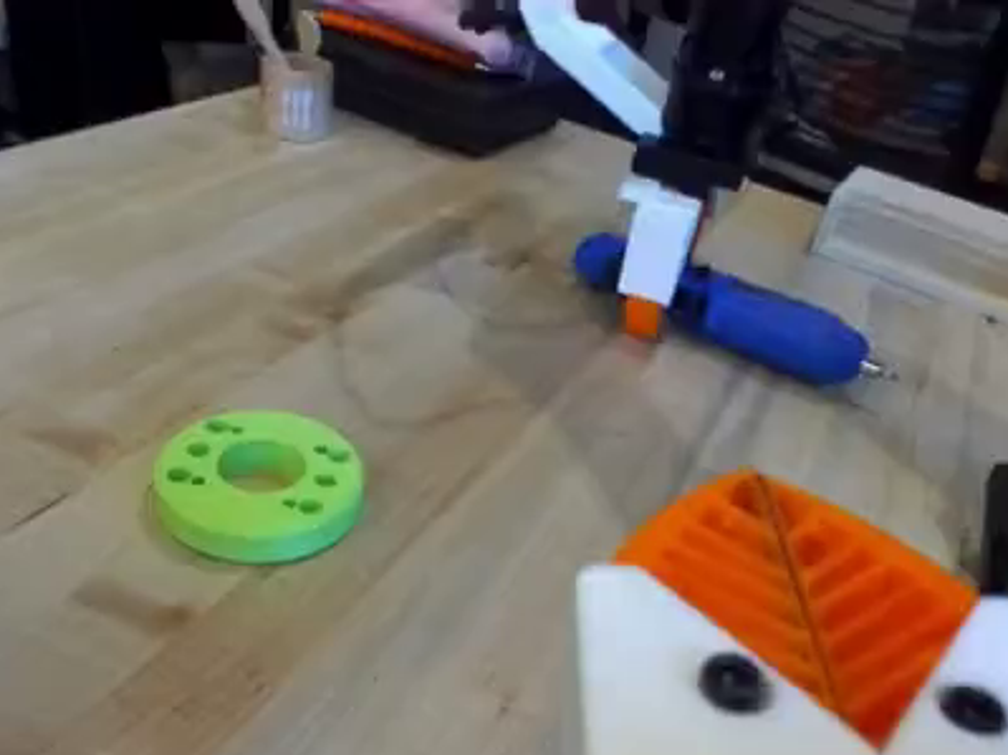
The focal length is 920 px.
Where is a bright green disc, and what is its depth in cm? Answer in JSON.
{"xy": [258, 470], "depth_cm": 43.1}
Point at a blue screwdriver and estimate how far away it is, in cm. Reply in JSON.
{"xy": [769, 326], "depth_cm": 59.2}
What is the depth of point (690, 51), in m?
0.544
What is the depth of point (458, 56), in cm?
82.8
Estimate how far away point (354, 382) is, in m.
0.515
